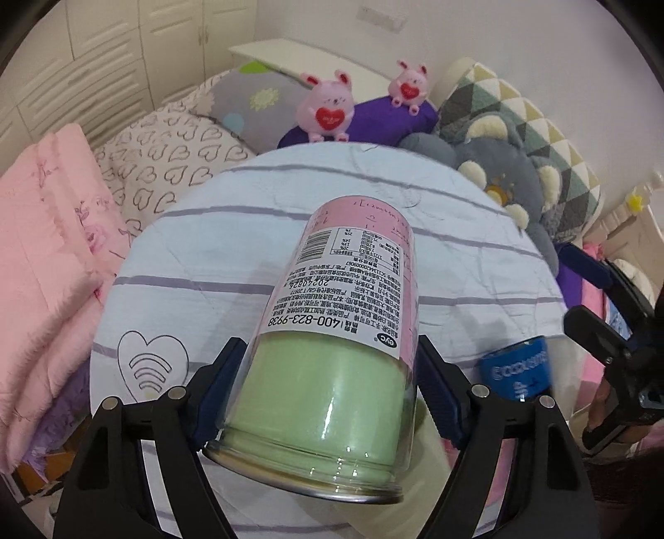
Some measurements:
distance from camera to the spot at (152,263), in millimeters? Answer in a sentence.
Along the camera's viewing axis, the spot at (152,263) is 172 millimeters out.
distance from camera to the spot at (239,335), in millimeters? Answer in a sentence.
Along the camera's viewing axis, the spot at (239,335) is 167 millimeters out.
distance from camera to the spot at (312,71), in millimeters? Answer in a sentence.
Along the camera's viewing axis, the spot at (312,71) is 836 millimeters out.
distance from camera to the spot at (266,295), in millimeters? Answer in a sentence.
Along the camera's viewing axis, the spot at (266,295) is 183 millimeters out.
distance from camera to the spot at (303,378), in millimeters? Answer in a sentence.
Along the camera's viewing axis, the spot at (303,378) is 64 millimeters out.
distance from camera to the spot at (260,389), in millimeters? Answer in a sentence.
Along the camera's viewing axis, the spot at (260,389) is 65 millimeters out.
